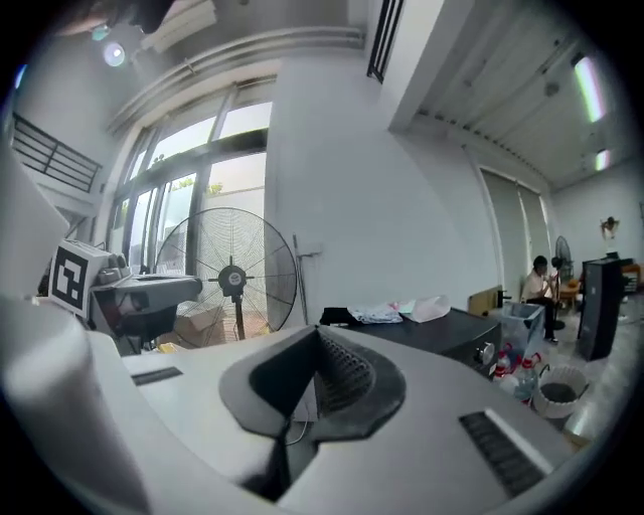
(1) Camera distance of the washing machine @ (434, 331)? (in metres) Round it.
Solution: 0.39 m
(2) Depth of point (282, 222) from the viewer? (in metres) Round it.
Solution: 1.09 m
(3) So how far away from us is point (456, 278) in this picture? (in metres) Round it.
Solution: 1.07 m
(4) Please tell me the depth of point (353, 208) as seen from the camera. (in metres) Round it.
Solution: 1.11 m
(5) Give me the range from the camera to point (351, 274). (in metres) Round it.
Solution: 1.06 m
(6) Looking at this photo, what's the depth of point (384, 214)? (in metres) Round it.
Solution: 1.11 m
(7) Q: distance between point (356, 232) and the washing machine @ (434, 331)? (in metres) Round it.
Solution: 0.82 m
